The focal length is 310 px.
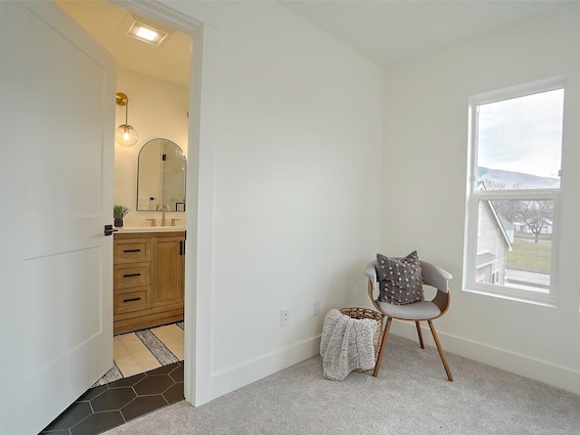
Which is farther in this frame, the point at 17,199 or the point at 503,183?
the point at 503,183

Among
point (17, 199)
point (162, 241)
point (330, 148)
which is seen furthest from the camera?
point (162, 241)

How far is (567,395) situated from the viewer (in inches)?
74.0

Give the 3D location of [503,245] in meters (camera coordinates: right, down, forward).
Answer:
(1.66, 0.21, 2.36)

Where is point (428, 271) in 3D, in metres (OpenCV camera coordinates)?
(1.08, 0.42, 2.38)

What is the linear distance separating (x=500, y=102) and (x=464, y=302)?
62.4 inches

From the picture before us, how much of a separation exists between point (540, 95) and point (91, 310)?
3.32m

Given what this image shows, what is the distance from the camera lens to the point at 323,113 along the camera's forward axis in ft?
7.78

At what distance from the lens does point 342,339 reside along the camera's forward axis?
2.06 m

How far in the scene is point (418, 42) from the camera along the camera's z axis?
2453 mm

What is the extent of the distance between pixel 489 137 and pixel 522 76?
0.45 meters

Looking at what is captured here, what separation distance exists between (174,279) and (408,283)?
213 cm

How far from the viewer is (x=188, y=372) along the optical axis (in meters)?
1.74

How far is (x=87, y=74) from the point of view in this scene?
5.77ft

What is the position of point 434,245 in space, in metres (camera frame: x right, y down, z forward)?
(1.23, 0.24, 2.60)

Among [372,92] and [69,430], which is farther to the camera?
[372,92]

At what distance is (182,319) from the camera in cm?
306

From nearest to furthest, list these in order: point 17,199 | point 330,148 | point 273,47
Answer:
point 17,199 → point 273,47 → point 330,148

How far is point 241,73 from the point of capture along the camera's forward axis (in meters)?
1.86

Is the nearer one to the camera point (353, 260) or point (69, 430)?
point (69, 430)

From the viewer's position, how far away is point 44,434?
1.48 meters

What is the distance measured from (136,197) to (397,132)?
8.95 feet

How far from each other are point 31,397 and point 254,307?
1.14 m
